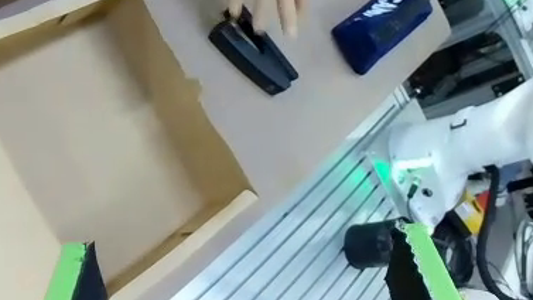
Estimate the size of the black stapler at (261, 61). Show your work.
Real size ≈ 11.5 cm
Endpoints: (223, 19), (286, 88)
Size in the image = sqrt((286 - 223)^2 + (88 - 19)^2) = 93 px
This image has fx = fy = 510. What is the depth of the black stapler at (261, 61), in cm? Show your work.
Distance from the camera = focal length * real size / size in the image = 510 * 11.5 / 93 = 63.1 cm
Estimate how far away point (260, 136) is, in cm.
61.3
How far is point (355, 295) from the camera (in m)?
0.84
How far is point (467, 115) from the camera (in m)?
0.86
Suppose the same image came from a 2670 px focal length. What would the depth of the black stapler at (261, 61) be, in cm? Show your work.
Distance from the camera = focal length * real size / size in the image = 2670 * 11.5 / 93 = 330.2 cm
